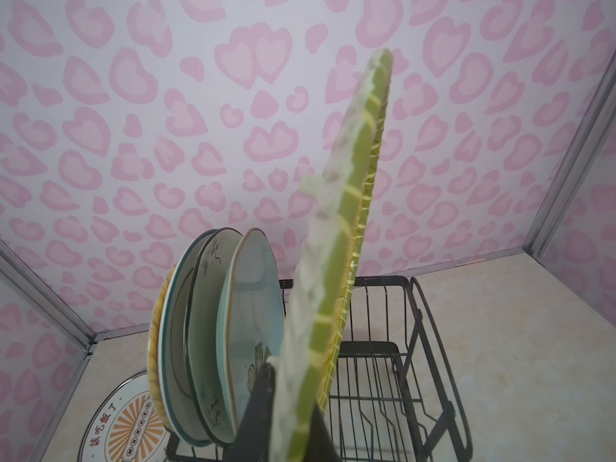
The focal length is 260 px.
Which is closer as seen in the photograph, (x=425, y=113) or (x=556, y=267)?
(x=425, y=113)

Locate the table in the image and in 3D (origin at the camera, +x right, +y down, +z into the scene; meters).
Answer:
(541, 340), at (0.433, 0.192, 0.537)

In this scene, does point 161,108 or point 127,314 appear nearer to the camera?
point 161,108

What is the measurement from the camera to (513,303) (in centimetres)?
59.8

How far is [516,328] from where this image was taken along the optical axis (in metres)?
0.56

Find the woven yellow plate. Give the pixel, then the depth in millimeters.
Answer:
(337, 247), 68 millimeters

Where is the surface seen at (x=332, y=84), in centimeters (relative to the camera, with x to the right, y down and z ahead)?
(3.9, -23.1, 44.1)

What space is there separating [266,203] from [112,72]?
324 millimetres

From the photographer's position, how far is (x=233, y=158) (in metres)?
0.48

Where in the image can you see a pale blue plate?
[248, 304]

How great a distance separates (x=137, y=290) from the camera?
0.60 meters

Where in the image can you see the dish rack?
[429, 332]

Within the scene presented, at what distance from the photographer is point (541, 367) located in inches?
19.78

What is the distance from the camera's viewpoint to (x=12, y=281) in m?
0.49

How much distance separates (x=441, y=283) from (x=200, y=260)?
1.987 ft

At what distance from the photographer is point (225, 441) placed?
19.4 cm

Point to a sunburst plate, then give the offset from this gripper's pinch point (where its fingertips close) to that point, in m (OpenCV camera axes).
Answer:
[121, 424], offset (-0.358, 0.306, 0.378)

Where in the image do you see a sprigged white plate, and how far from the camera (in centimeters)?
[206, 320], 20.7 centimeters

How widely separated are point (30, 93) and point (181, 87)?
9.17 inches

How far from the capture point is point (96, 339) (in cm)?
64.3

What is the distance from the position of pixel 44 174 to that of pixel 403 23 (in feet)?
2.16

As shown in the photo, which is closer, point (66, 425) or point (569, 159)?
point (66, 425)

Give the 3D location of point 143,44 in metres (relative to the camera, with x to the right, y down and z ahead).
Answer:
(-0.248, -0.261, 0.362)
